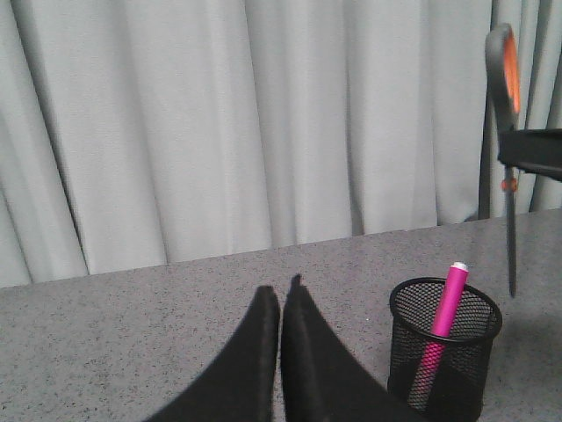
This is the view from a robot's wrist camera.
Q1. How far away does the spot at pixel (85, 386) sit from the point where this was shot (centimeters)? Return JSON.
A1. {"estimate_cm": 42.4}

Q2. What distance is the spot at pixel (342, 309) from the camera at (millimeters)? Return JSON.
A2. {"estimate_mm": 527}

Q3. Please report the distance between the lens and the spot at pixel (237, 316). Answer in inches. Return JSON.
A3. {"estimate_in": 20.4}

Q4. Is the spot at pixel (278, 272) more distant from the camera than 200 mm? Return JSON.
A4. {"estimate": true}

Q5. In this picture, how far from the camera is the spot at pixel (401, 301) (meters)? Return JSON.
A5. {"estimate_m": 0.392}

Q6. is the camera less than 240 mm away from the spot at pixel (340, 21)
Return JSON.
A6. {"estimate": false}

